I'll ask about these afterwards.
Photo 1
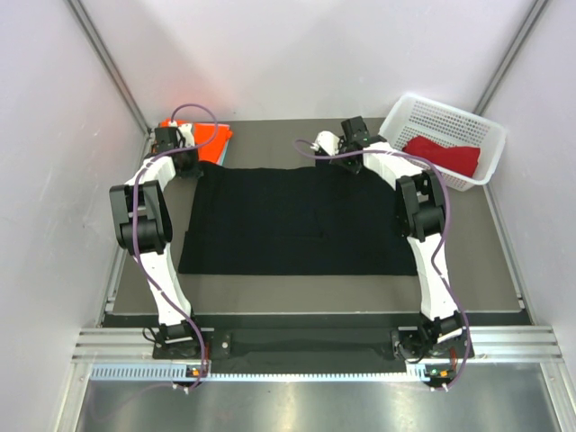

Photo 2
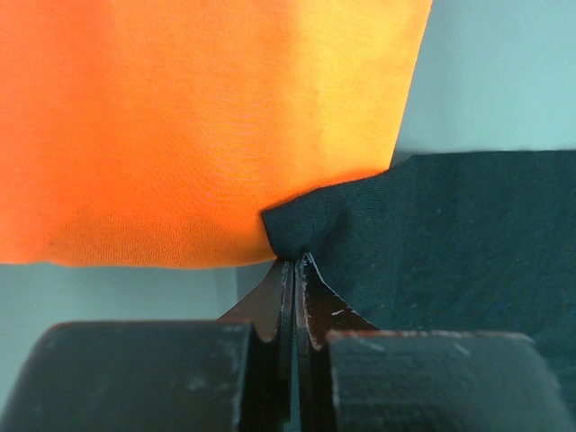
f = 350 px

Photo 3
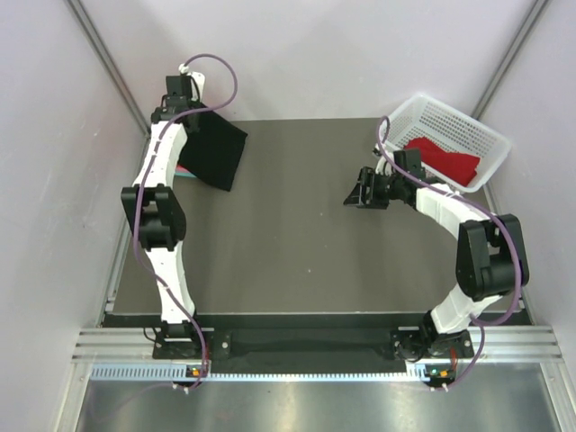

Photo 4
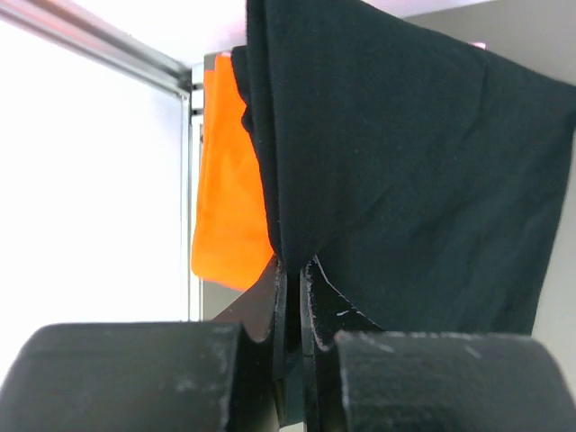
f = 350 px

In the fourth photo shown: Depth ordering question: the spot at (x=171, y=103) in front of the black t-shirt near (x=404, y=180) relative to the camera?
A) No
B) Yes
A

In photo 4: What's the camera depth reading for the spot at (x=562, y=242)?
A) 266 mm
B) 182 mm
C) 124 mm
A

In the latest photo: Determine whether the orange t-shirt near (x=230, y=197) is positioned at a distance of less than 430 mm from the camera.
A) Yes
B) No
A

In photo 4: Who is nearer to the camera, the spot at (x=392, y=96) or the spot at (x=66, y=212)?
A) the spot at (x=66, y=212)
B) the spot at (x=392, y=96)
B

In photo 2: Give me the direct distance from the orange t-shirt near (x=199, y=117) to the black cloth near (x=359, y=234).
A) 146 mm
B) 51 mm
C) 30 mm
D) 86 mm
D

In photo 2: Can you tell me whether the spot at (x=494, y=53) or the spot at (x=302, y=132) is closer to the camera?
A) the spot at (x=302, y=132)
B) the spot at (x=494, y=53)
A

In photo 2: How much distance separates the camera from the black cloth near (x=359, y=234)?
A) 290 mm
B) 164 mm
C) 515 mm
B

